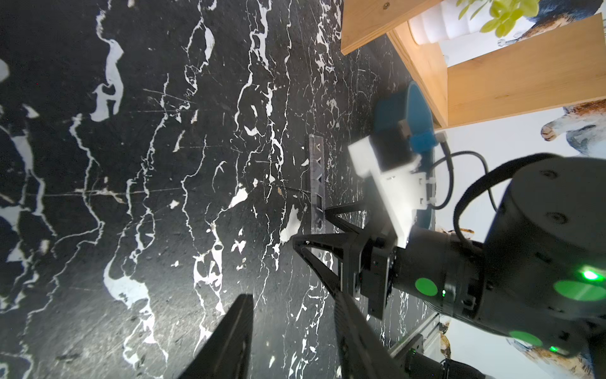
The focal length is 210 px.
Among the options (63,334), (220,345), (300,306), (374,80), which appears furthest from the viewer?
(374,80)

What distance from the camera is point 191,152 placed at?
0.17 metres

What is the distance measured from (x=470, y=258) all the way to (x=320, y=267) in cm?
13.1

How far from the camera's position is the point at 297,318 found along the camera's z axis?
0.805 feet

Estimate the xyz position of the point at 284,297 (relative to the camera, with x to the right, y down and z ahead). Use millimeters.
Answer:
(-12, 116, 233)

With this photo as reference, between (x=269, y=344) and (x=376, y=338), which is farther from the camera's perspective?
(x=269, y=344)

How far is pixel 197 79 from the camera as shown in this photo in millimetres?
174

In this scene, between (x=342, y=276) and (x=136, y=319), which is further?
(x=342, y=276)

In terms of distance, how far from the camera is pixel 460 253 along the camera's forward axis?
17.5 centimetres

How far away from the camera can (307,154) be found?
265 millimetres

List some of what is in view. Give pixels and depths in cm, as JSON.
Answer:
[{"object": "ruler", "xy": [316, 170], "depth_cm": 27.7}]

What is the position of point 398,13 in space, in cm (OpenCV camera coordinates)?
(13.0, -20.2, 26.5)

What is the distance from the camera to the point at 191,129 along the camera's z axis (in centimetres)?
16.9

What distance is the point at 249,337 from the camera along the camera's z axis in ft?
0.29

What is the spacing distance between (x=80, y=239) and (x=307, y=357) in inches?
10.01

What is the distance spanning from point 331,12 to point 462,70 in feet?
1.31

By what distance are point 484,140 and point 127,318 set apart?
89.9cm

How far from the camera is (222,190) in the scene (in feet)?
0.61
